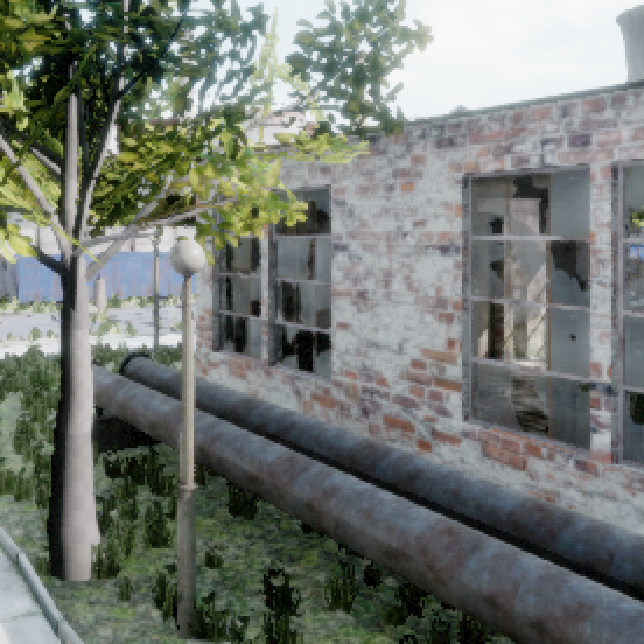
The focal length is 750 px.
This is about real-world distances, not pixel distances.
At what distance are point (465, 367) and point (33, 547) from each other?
573cm

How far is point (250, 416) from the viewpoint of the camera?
9913mm

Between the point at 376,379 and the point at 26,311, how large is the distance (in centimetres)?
2354

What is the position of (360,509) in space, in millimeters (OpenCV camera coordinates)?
(262, 1561, 6792)

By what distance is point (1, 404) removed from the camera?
1463 cm

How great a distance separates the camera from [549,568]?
18.5ft

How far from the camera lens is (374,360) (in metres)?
11.5

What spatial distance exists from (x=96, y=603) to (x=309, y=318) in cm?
1042

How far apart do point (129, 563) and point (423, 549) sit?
3.52 metres

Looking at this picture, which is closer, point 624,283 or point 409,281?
point 624,283

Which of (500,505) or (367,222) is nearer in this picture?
(500,505)

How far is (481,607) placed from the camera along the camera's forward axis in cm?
577

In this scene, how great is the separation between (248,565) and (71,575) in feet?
6.13

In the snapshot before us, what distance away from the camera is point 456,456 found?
1041 centimetres

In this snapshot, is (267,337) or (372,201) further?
(267,337)

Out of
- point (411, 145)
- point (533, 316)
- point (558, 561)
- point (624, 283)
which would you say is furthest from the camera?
point (533, 316)

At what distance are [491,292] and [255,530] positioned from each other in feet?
44.2

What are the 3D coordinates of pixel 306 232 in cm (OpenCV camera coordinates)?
(-42, -206, 1684)

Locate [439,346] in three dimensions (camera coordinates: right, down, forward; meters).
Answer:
(1.46, 0.26, 10.45)

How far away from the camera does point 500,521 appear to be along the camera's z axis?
6.94 m

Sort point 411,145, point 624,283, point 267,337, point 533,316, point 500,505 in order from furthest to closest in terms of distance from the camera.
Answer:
point 533,316, point 267,337, point 411,145, point 624,283, point 500,505

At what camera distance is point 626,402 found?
29.0 feet

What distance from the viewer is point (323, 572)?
8301mm
